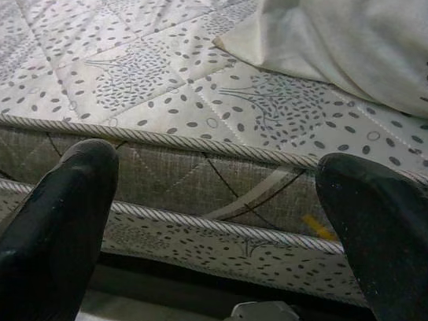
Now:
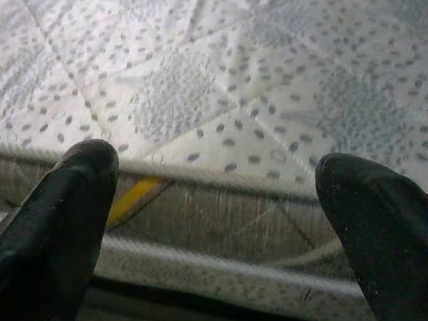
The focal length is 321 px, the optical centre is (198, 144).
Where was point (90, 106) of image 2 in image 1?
[61, 83]
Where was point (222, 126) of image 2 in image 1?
[169, 99]
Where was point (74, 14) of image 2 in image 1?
[56, 8]
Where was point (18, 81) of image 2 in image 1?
[2, 63]
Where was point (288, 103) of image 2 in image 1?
[228, 81]
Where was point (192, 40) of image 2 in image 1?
[156, 31]
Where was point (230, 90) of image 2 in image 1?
[181, 71]
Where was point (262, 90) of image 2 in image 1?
[208, 71]
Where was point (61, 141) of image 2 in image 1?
[35, 110]
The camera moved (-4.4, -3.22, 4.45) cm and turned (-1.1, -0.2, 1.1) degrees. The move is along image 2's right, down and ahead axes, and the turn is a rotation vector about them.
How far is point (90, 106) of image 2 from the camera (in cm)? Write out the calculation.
In image 1: (61, 83)
Lens distortion: small
Without the rotation = (61, 83) rotated by (1.1, 0.2, -1.1) degrees = (61, 79)
Disparity in x = 61 − 90 = -29 px
Pixels from centre = 61 − 198 = -137 px
Depth = (focal length × move right − pixels from centre × move ahead) ÷ disparity = (321 × (-4.4) − (-137) × 4.45) ÷ (-29) = (-1412.4 − (-609.65)) ÷ (-29) = -802.75 ÷ (-29) = 27.7 cm
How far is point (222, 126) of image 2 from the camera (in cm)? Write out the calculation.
In image 1: (169, 99)
Lens distortion: small
Without the rotation = (169, 99) rotated by (1.1, 0.2, -1.1) degrees = (169, 93)
Disparity in x = 169 − 222 = -53 px
Pixels from centre = 169 − 198 = -29 px
Depth = (focal length × move right − pixels from centre × move ahead) ÷ disparity = (321 × (-4.4) − (-29) × 4.45) ÷ (-53) = (-1412.4 − (-129.05)) ÷ (-53) = -1283.35 ÷ (-53) = 24.2 cm
